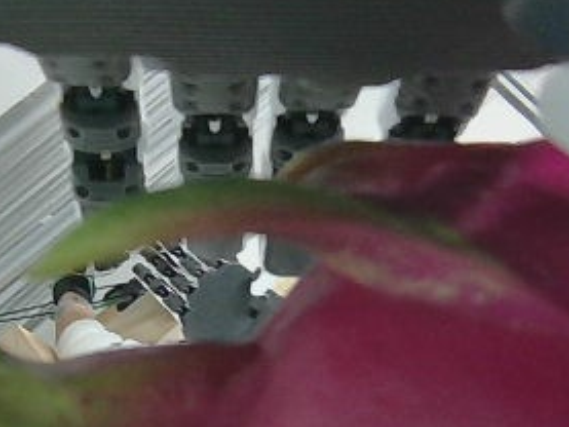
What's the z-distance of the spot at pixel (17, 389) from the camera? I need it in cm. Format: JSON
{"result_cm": 11.5}
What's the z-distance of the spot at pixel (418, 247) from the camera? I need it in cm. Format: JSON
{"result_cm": 10.5}
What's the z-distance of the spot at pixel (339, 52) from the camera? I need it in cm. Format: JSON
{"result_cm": 9.5}
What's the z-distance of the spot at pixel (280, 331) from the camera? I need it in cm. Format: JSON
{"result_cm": 11.5}
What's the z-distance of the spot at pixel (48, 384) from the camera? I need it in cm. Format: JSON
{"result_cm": 11.5}
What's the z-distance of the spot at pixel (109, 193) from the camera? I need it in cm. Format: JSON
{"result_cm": 17.6}
